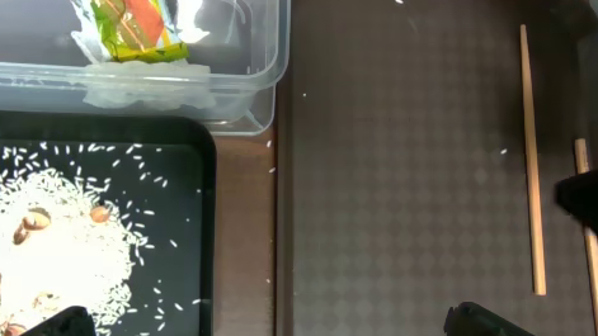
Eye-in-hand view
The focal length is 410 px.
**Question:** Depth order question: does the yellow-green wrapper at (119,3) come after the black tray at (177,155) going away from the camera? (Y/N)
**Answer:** N

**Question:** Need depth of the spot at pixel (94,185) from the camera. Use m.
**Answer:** Around 0.295 m.

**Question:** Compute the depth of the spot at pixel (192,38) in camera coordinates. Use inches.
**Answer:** 13.1 in from the camera.

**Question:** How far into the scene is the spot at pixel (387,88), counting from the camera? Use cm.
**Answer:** Maybe 35.9 cm.

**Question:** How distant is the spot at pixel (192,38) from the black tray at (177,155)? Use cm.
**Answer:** That's roughly 9.8 cm.

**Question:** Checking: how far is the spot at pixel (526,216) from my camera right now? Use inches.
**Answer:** Roughly 14.2 in.

